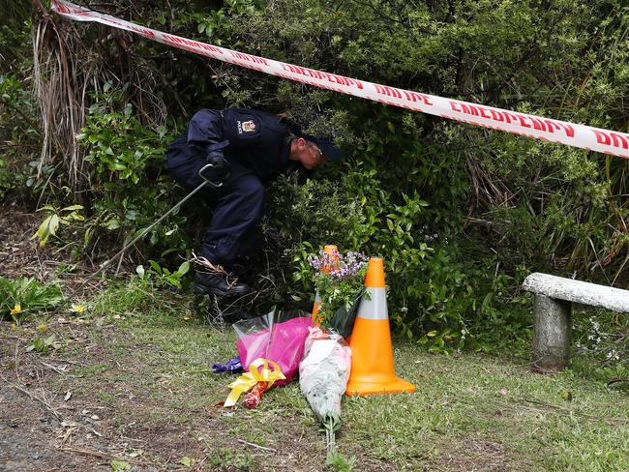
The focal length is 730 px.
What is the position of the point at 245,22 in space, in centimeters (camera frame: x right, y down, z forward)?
(-47, -144, 492)

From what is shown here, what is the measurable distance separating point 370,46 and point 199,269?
1.87m

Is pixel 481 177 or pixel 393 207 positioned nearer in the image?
pixel 393 207

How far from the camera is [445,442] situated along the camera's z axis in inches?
121

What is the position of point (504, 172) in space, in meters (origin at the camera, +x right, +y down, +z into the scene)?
(1.21, -0.40, 4.64)

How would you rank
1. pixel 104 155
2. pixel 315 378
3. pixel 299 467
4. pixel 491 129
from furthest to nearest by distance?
pixel 104 155
pixel 491 129
pixel 315 378
pixel 299 467

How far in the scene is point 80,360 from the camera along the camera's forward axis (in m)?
4.00

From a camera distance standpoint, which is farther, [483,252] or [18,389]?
[483,252]

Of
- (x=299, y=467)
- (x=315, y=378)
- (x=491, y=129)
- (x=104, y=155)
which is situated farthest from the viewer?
(x=104, y=155)

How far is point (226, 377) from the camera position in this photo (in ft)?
12.6

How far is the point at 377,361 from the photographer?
3791 millimetres

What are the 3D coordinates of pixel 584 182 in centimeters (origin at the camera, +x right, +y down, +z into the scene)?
(185, -37, 498)

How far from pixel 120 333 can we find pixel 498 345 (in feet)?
7.94

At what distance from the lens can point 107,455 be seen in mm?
2971

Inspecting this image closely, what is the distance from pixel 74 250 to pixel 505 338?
3253 mm

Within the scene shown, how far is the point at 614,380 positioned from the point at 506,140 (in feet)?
5.01

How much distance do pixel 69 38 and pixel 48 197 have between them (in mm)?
1319

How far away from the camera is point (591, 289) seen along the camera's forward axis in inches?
156

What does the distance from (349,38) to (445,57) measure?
634mm

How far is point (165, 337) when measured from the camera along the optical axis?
4.47 m

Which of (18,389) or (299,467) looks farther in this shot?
(18,389)

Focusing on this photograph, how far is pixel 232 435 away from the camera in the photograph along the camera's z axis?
10.3ft

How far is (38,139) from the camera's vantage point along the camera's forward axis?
20.7 ft
